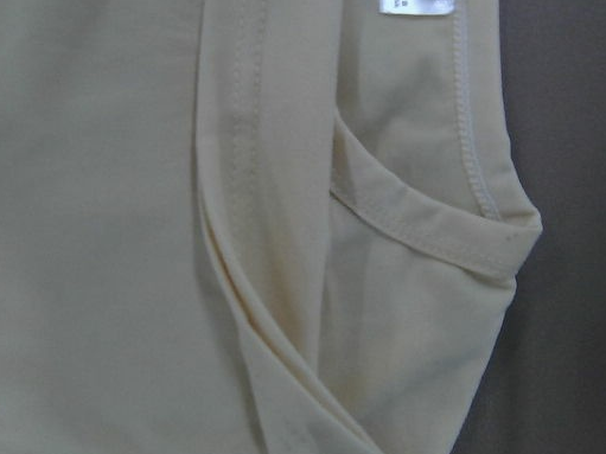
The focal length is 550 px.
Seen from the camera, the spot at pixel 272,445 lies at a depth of 0.17 metres.
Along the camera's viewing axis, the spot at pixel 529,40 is 0.18 metres out.
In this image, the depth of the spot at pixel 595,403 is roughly 0.18 metres.
